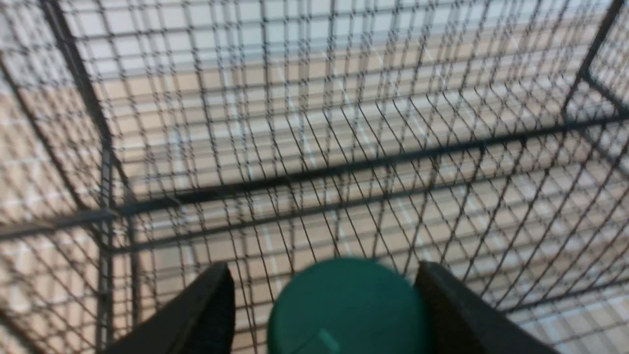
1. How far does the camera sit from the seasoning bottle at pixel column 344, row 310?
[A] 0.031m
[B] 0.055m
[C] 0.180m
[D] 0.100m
[D]
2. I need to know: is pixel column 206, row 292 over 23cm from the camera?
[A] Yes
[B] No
[B]
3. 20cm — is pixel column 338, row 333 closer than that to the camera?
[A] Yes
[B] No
[A]
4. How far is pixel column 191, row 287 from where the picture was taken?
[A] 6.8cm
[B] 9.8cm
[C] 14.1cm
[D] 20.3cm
[B]
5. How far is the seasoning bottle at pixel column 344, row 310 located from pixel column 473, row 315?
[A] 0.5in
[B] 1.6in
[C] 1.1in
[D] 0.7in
[C]
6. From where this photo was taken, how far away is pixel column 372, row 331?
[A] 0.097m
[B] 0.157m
[A]
